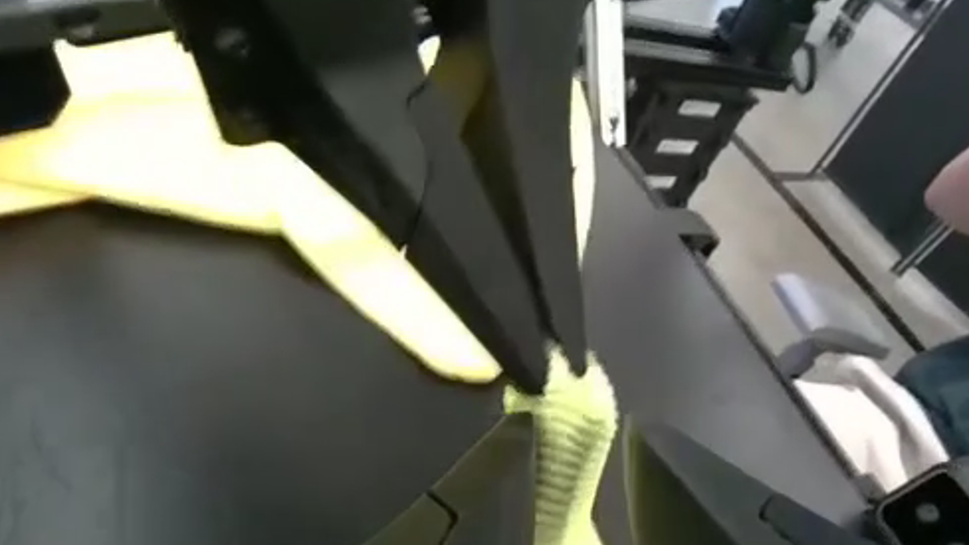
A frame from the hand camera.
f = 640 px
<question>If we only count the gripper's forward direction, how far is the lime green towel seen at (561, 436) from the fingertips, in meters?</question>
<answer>0.007</answer>
